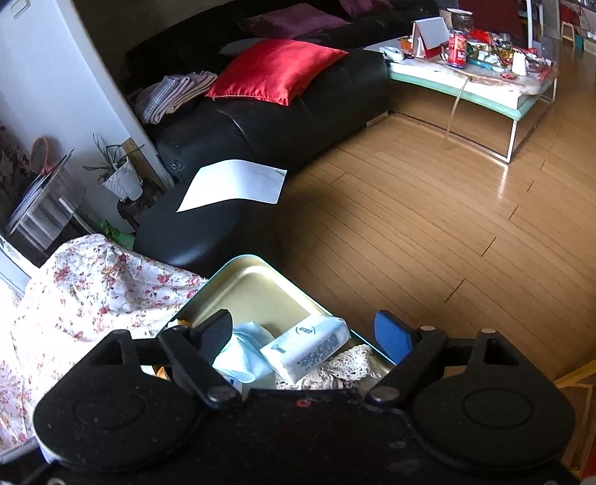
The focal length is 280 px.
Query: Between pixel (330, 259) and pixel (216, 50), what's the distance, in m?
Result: roughly 1.688 m
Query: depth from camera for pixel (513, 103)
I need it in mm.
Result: roughly 614 mm
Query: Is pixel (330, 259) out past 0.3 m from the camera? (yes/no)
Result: yes
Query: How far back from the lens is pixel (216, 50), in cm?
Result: roughly 149.1 cm
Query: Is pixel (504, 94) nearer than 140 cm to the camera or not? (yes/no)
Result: yes
